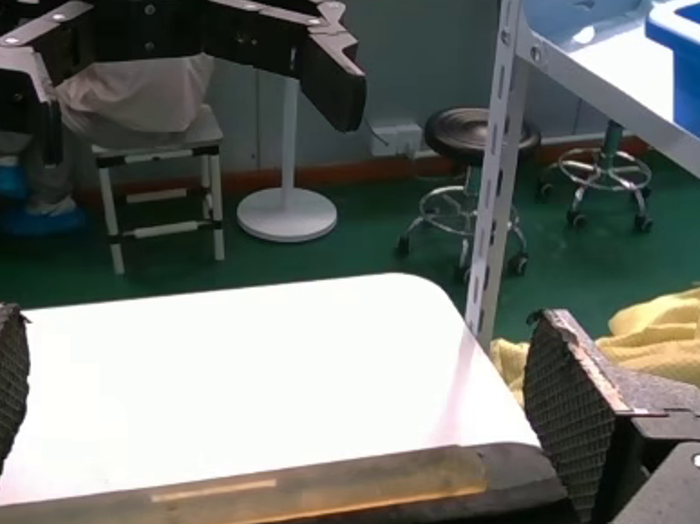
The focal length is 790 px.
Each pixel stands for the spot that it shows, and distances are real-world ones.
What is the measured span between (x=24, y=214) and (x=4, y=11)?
2.300m

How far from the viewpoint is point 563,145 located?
3.075 metres

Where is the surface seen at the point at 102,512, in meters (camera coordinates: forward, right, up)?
(0.522, -0.171, -0.173)

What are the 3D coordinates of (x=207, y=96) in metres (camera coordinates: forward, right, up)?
(2.577, -0.476, 0.545)

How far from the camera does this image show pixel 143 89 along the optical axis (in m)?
1.993

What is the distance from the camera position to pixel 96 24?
11.73 inches

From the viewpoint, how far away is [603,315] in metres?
2.305

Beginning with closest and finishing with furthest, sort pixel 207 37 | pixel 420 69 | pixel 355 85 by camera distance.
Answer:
pixel 355 85 → pixel 207 37 → pixel 420 69

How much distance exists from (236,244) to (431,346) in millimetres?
1823

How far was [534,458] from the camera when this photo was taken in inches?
23.72

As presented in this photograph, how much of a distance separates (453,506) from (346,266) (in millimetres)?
1909

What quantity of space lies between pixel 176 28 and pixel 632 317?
664 millimetres

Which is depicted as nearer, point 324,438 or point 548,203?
point 324,438

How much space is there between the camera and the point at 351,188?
2878 mm

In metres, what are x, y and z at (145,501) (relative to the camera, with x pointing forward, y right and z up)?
(0.533, -0.143, -0.168)

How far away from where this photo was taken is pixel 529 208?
2807mm

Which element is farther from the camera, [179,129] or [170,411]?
[179,129]

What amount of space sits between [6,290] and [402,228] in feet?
4.176

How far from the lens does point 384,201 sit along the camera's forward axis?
2.819 meters

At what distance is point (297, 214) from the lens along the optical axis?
260.7 cm

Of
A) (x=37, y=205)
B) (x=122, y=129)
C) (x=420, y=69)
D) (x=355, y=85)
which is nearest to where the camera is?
(x=355, y=85)

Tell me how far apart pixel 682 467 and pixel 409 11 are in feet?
8.761
